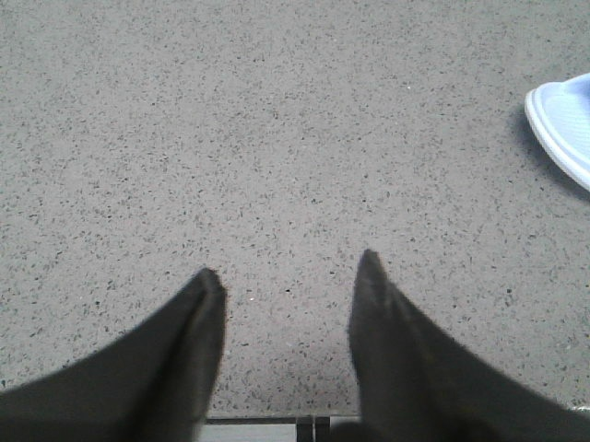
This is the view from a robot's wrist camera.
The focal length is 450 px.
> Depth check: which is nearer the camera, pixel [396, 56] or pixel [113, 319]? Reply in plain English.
Pixel [113, 319] is nearer.
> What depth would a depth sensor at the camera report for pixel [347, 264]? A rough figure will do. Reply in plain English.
Pixel [347, 264] sits about 28 cm away.
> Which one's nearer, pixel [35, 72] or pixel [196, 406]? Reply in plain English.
Pixel [196, 406] is closer to the camera.
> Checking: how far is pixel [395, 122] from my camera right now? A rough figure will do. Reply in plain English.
Its depth is about 33 cm.
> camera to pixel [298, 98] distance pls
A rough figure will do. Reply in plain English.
Estimated at 35 cm.
